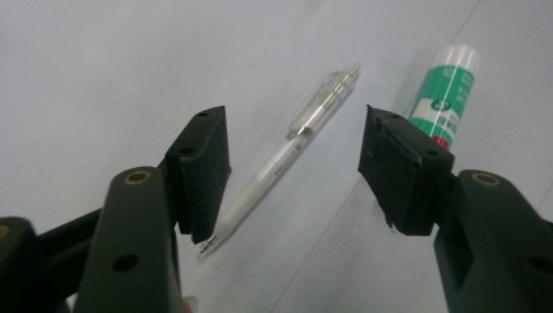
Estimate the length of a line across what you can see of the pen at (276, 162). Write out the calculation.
Actual span ≈ 15.2 cm
Opposite edges: (201, 256), (355, 64)
Span in the image = sqrt((355 - 201)^2 + (256 - 64)^2) = 246 px
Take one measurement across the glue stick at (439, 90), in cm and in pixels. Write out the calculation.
Actual span ≈ 2.4 cm
Opposite edges: (423, 85), (465, 100)
Span in the image = sqrt((465 - 423)^2 + (100 - 85)^2) = 45 px
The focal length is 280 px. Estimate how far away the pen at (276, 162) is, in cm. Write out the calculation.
Depth = focal length * actual span / span in the image = 280 * 15.2 / 246 = 17.3 cm
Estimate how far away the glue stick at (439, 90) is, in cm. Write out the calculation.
Depth = focal length * actual span / span in the image = 280 * 2.4 / 45 = 14.9 cm
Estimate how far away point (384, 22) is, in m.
0.19
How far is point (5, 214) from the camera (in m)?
0.17
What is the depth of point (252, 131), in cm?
17.6
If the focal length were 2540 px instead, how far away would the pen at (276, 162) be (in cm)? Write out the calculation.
Depth = focal length * actual span / span in the image = 2540 * 15.2 / 246 = 156.9 cm
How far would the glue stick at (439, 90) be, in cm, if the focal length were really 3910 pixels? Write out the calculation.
Depth = focal length * actual span / span in the image = 3910 * 2.4 / 45 = 208.5 cm
